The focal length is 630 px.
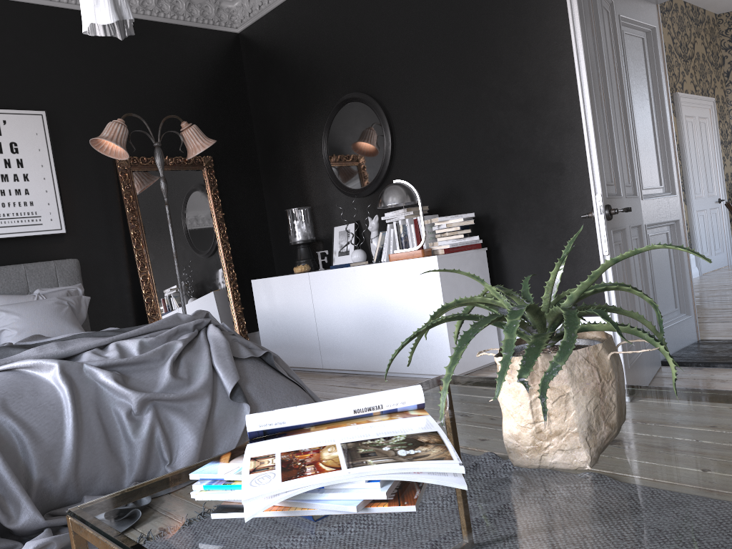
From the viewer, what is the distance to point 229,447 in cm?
318

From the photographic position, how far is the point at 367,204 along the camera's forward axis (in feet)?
18.8

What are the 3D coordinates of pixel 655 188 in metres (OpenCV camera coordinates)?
(1.94, -0.66, 4.23)

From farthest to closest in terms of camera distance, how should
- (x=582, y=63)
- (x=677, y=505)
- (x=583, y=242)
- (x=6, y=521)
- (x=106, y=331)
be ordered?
1. (x=583, y=242)
2. (x=106, y=331)
3. (x=582, y=63)
4. (x=6, y=521)
5. (x=677, y=505)

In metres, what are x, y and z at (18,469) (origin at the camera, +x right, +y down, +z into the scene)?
(-1.45, 0.76, 2.64)

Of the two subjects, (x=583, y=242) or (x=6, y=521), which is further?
(x=583, y=242)

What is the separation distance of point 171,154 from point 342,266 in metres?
2.35

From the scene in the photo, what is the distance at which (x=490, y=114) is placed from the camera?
463 cm

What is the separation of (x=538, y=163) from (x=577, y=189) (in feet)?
1.14

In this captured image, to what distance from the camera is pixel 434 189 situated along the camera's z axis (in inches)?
202

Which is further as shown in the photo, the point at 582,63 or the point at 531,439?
the point at 582,63

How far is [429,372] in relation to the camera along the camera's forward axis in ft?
14.9

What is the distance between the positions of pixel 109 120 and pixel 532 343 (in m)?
5.72

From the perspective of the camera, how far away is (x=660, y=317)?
1038mm

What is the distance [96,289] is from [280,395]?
9.87ft

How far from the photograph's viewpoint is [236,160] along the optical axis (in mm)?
6712

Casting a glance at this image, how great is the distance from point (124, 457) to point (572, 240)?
2.49m

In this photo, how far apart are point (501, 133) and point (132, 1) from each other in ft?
12.6

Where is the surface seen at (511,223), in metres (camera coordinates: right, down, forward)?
(1.06, -0.47, 4.63)

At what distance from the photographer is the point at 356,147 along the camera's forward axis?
5683 mm

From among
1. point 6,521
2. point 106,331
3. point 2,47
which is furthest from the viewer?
point 2,47

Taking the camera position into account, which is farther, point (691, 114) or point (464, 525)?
point (691, 114)

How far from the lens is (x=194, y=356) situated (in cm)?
333
